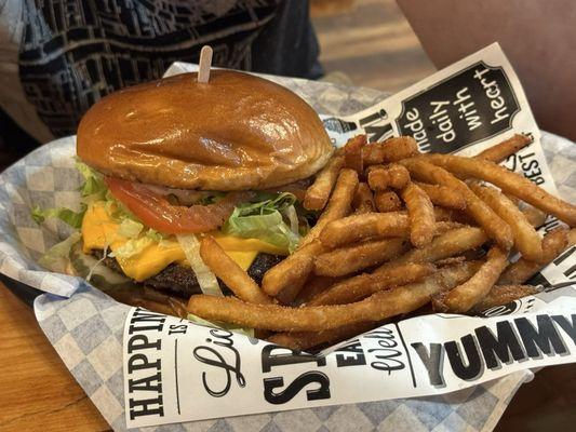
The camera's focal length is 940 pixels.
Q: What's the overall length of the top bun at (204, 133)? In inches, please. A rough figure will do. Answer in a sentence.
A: Judging from the image, the top bun at (204, 133) is about 4 inches long.
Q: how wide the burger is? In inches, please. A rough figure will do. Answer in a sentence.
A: A gripper closing on the burger needs an opening of about 4 inches.
